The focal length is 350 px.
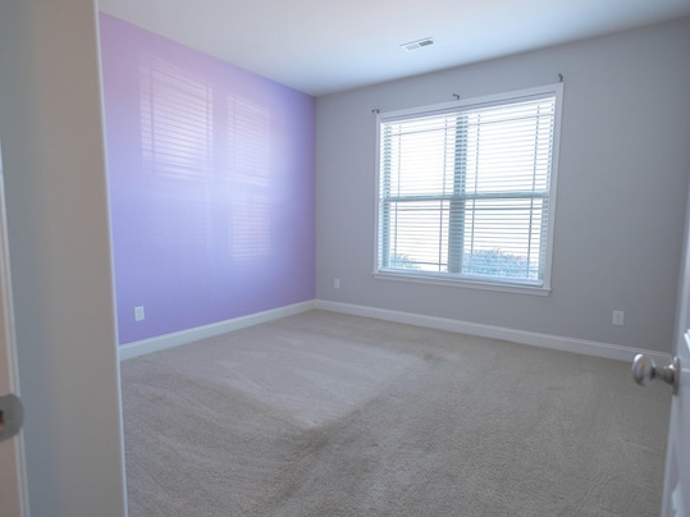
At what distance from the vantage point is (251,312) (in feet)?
13.2

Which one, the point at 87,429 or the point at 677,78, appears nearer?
the point at 87,429

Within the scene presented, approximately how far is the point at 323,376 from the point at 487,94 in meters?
2.98

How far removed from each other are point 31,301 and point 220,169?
3210 millimetres

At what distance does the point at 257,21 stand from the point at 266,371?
2.71 m

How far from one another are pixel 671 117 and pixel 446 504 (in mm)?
3128

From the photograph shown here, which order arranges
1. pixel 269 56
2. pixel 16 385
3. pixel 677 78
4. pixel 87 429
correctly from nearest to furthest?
pixel 16 385 < pixel 87 429 < pixel 677 78 < pixel 269 56

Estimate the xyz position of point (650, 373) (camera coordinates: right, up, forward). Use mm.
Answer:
(590, -220, 653)

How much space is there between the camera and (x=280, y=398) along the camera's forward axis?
7.73ft

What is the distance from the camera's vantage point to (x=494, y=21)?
8.55ft

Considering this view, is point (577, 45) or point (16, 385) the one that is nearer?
point (16, 385)

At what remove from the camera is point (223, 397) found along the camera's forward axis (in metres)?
2.38

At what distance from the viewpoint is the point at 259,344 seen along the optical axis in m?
3.38

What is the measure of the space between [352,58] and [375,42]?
0.39 meters

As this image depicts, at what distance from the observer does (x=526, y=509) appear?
4.62ft

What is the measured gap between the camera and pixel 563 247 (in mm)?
3060

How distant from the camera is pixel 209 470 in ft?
5.59

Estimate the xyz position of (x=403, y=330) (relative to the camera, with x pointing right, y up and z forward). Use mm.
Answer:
(641, -772, 3775)

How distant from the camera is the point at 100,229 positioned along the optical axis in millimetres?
676

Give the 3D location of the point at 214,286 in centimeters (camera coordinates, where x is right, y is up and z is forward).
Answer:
(-130, -27, 365)

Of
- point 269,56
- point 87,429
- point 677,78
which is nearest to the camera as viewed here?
point 87,429

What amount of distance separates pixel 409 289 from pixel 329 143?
2085 mm

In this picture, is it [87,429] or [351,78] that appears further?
[351,78]
